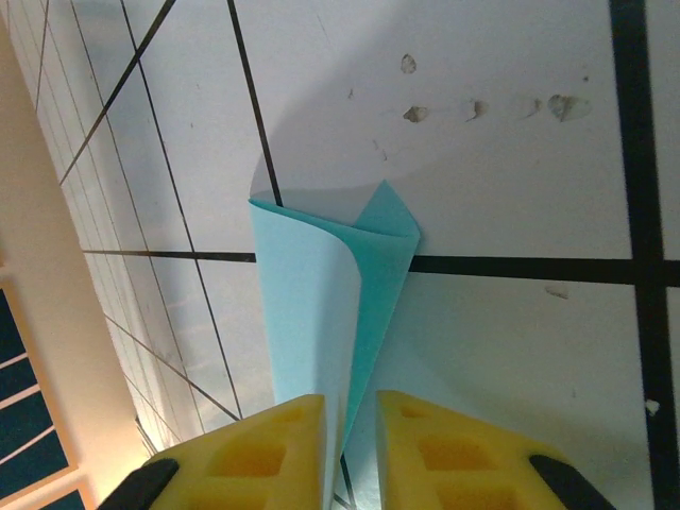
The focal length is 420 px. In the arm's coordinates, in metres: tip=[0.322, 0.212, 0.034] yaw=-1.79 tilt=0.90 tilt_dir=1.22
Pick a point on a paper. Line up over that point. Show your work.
Paper: pixel (319, 308)
Where the gripper would land: (419, 373)
Error right in the picture ~ -0.036 m
Error up in the picture ~ 0.005 m
Picture right, in the arm's axes = (cos(yaw), sin(yaw)) = (cos(-1.79), sin(-1.79)) = (-0.217, -0.976)
Picture up, in the arm's axes = (-sin(yaw), cos(yaw)) = (0.976, -0.217)
Move = error right * picture right + error up * picture up = -0.036 * (-0.217, -0.976) + 0.005 * (0.976, -0.217) = (0.013, 0.034) m
New position = tip + move = (0.322, 0.212) + (0.013, 0.034) = (0.335, 0.246) m
Distance to move = sqrt(0.013**2 + 0.034**2) = 0.036 m
Lined up before the move (within 0.02 m)? 0.036 >= 0.02, so no
